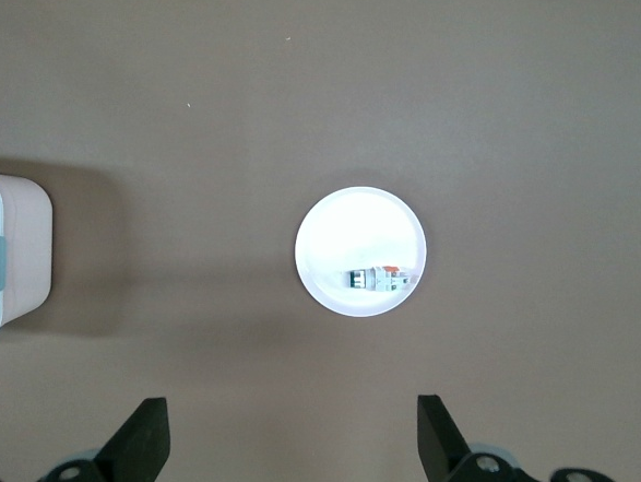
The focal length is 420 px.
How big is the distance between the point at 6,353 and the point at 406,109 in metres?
0.707

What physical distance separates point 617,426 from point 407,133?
54.1cm

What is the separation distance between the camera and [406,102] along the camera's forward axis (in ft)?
1.938

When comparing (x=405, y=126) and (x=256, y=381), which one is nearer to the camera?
(x=405, y=126)

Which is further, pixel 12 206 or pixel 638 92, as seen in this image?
pixel 638 92

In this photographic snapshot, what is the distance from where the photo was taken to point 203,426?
64.8 centimetres

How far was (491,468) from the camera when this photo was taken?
0.101m

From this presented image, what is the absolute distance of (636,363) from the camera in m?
0.615

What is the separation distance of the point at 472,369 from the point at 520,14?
0.504 meters

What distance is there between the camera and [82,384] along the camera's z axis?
2.124ft

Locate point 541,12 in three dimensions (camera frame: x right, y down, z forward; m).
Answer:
(0.299, -0.309, 0.573)

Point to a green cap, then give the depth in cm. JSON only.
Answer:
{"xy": [380, 279], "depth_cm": 58.2}

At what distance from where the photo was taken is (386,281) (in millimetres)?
580

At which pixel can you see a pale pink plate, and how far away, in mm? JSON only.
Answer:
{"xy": [347, 232], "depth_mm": 607}

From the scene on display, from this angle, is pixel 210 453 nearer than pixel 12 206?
No

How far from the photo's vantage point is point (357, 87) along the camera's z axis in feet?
1.940

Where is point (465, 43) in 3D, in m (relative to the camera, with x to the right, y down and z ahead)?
(0.199, -0.271, 0.580)

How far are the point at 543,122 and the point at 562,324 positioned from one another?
291 mm

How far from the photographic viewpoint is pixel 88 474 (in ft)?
0.332
